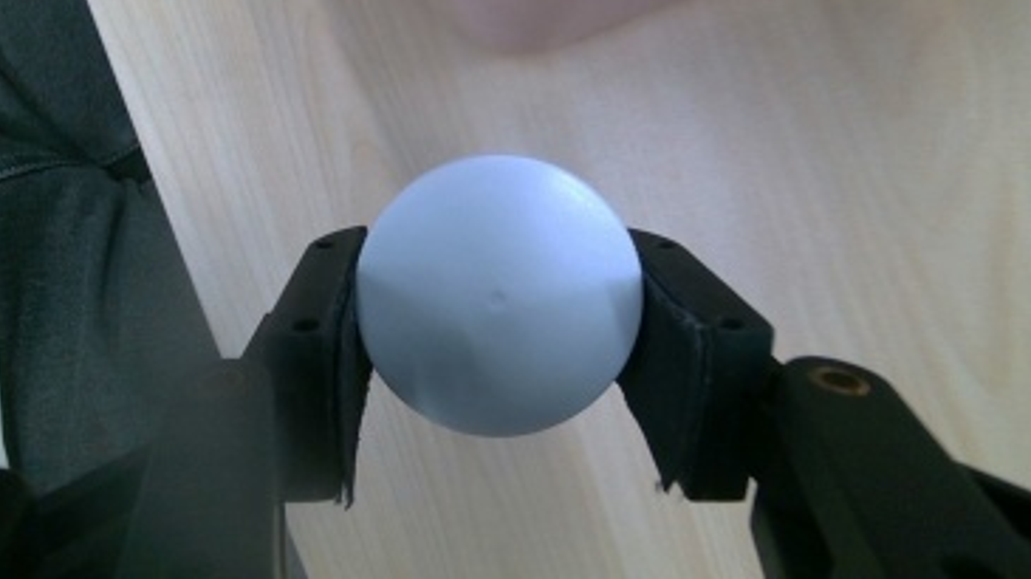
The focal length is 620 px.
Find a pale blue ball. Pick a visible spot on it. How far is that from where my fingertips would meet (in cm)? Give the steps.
Where the fingertips would meet: pixel (482, 275), depth ≈ 11.2 cm
Pale blue ball: pixel (495, 314), depth ≈ 8.3 cm
Ahead = object depth − fingertip depth = 8.3 − 11.2 = -2.9 cm
Right of the fingertips ≈ 0.0 cm
Down from the fingertips ≈ 0.4 cm
Distance = √(ahead² + right² + down²) = √((-2.9)² + 0.0² + 0.4²) = 2.9 cm
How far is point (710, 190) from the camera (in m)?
0.20
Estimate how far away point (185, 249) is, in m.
0.21
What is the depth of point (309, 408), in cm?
7.4
